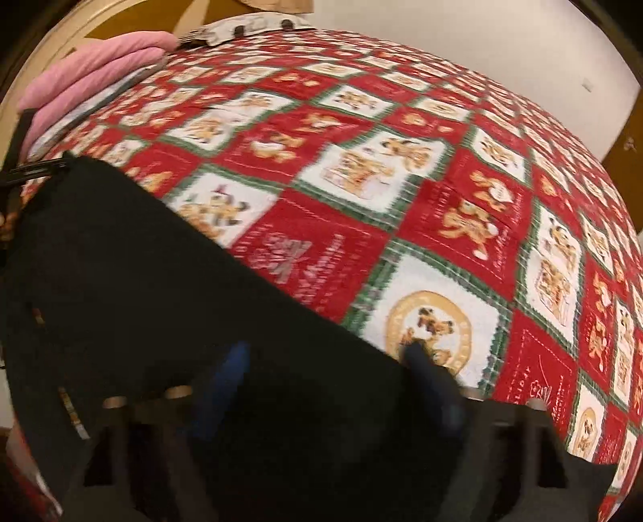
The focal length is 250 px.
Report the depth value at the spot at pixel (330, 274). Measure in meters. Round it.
Around 0.14 meters
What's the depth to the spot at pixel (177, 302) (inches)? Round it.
Around 4 inches
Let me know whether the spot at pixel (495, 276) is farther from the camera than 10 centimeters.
Yes
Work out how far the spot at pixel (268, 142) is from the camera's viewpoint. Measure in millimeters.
Around 198 millimeters
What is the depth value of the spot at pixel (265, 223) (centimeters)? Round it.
Around 15 centimeters
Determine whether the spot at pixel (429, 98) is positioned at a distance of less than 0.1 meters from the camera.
No
